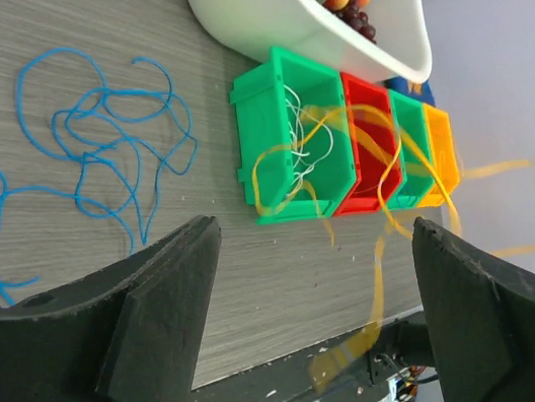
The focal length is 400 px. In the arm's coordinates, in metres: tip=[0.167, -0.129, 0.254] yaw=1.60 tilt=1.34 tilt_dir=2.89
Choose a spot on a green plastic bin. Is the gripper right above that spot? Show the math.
Green plastic bin: at (258, 93)
Spot straight below the gripper: (68, 272)
Error right in the picture: about 0.131 m
Error up in the picture: about 0.192 m
Picture right, in the arm's axes = (cos(yaw), sin(yaw)) = (cos(1.60), sin(1.60)) = (-0.029, 1.000)
Picture up, in the arm's axes = (-sin(yaw), cos(yaw)) = (-1.000, -0.029)
Move = error right * picture right + error up * picture up = 0.131 * (-0.029, 1.000) + 0.192 * (-1.000, -0.029) = (-0.196, 0.125) m
Goal = tip + move = (0.167, -0.129) + (-0.196, 0.125) = (-0.029, -0.004) m
Length of the move = sqrt((-0.196)^2 + 0.125^2) = 0.232 m
Lined up (within 0.02 m)? 0.232 >= 0.02, so no
